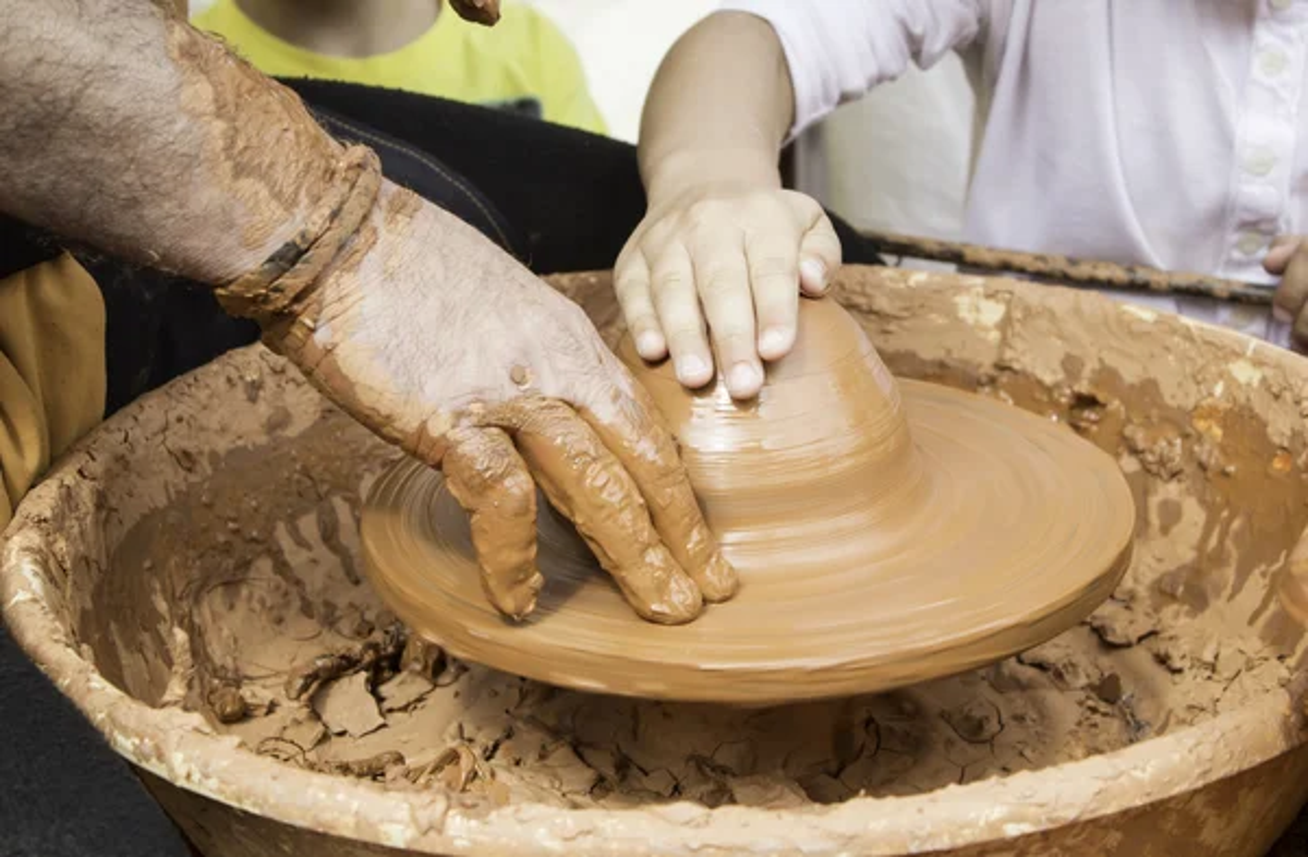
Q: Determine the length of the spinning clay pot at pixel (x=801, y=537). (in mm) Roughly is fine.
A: 310 mm
